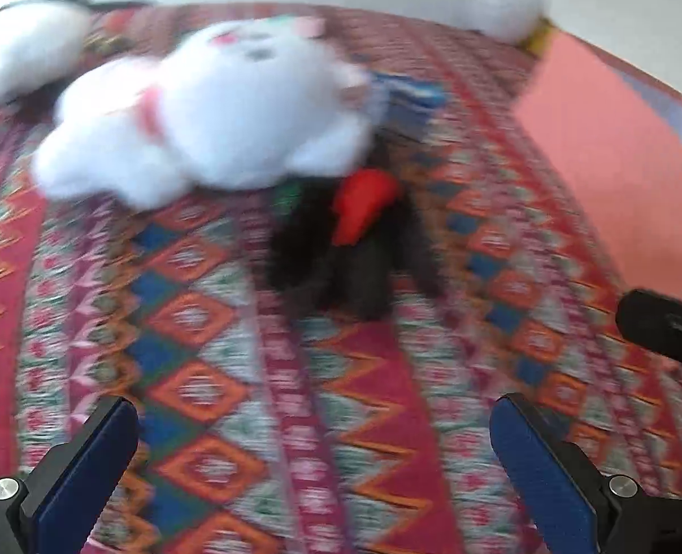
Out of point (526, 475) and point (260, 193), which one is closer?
point (526, 475)

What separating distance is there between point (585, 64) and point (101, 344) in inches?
16.74

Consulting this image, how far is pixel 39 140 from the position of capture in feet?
0.67

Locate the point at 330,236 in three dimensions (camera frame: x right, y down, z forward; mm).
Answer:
(-6, -23, 195)

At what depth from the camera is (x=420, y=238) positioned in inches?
8.03

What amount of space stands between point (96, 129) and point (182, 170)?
0.202 ft

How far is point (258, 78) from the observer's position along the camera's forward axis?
16.1 centimetres

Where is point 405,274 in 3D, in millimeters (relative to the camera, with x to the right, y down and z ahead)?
(38, -1, 204)

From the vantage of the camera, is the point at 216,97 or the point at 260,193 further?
the point at 260,193

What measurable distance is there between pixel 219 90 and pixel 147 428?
0.17 meters

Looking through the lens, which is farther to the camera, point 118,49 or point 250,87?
point 118,49

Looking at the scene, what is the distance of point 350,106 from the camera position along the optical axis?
0.20m

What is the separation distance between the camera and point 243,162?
0.595 ft

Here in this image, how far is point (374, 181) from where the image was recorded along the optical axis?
0.650ft

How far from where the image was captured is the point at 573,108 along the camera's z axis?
0.25 meters

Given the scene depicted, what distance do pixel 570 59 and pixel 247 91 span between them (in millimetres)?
300

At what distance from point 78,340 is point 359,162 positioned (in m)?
0.19

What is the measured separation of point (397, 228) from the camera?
205 millimetres

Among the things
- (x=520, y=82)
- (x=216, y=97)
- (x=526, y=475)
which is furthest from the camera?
(x=520, y=82)

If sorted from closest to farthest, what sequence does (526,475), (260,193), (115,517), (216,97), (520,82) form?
(526,475)
(115,517)
(216,97)
(260,193)
(520,82)

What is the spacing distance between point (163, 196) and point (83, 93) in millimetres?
108

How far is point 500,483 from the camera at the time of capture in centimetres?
14.8

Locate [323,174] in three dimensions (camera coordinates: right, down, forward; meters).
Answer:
(-0.010, -0.060, 0.200)
